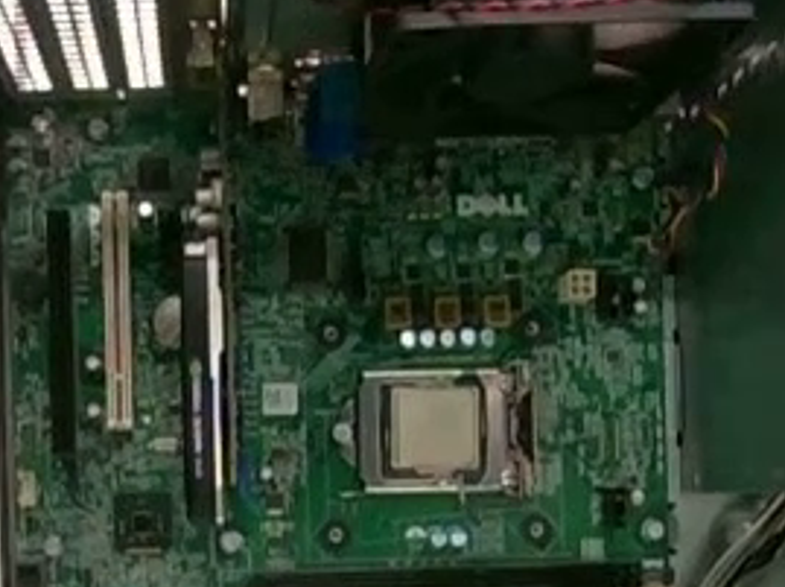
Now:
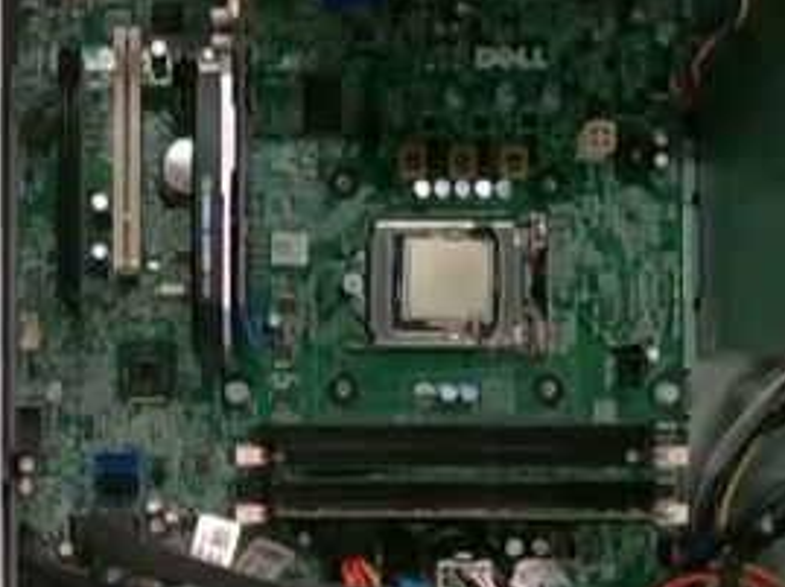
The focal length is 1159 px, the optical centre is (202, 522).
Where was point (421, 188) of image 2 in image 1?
[407, 338]
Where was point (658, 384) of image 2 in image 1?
[643, 521]
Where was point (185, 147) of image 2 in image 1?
[174, 303]
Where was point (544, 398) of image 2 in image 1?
[532, 539]
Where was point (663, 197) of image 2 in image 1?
[645, 337]
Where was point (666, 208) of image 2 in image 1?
[648, 349]
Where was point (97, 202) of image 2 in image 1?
[90, 361]
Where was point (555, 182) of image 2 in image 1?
[539, 325]
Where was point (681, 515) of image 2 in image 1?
out of view
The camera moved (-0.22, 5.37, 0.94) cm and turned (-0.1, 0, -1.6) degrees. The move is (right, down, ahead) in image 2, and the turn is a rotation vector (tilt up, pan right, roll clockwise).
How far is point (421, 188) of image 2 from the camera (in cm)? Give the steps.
Match in image 1: (407, 338)
Lens distortion: small
Without the rotation = (407, 338) rotated by (0.1, 0, 1.6) degrees = (412, 342)
Disparity in y = 342 − 188 = 154 px
Pixels from centre = 342 − 522 = -180 px
Depth = (focal length × move down − pixels from centre × move ahead) / disparity = (1159 × 5.37 − (-180) × 0.94) / 154 = (6223.83 − (-169.2)) / 154 = 6393.03 / 154 = 41.5 cm
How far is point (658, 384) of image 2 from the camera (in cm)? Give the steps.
Match in image 1: (643, 521)
Lens distortion: small
Without the rotation = (643, 521) rotated by (0.1, 0, 1.6) degrees = (643, 531)
Disparity in y = 531 − 384 = 147 px
Pixels from centre = 531 − 522 = 9 px
Depth = (focal length × move down − pixels from centre × move ahead) / disparity = (1159 × 5.37 − 9 × 0.94) / 147 = (6223.83 − 8.46) / 147 = 6215.37 / 147 = 42.3 cm
